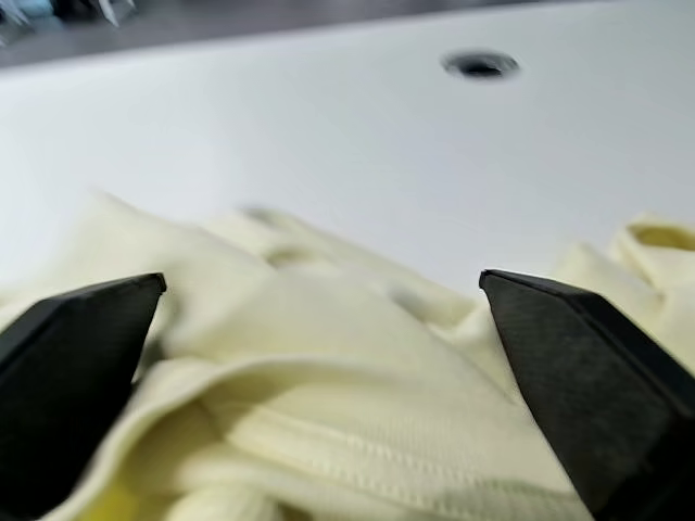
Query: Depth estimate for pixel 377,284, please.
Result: approx. 0.110 metres
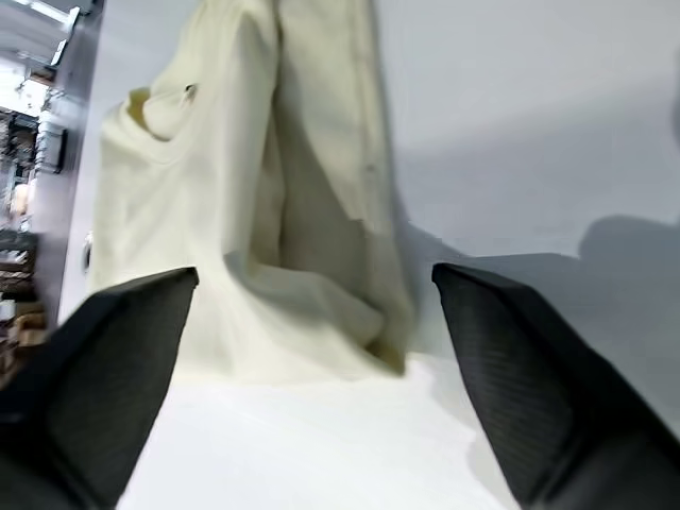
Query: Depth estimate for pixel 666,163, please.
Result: approx. 0.072 metres
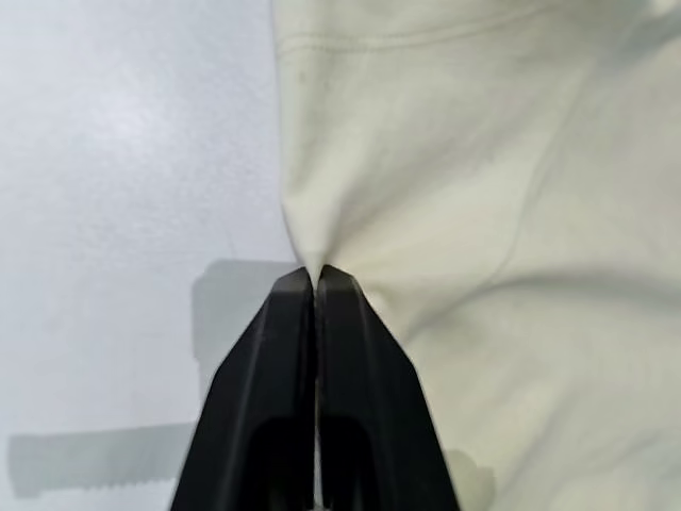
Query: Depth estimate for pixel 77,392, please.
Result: approx. 0.088 metres
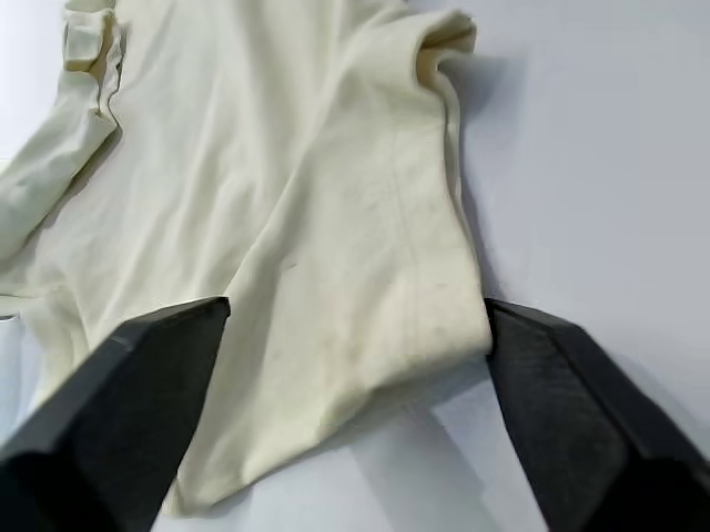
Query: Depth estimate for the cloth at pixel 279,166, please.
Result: approx. 0.154 metres
